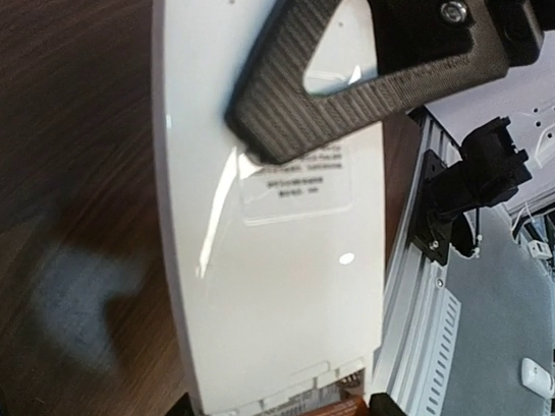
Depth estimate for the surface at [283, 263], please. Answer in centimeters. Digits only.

7.1

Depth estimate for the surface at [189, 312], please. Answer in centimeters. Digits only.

6.3

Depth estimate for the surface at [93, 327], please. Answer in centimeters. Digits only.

18.7

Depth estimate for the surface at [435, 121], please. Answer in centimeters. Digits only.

59.3

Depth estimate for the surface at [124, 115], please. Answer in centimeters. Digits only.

26.9

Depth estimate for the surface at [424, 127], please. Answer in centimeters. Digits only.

55.0

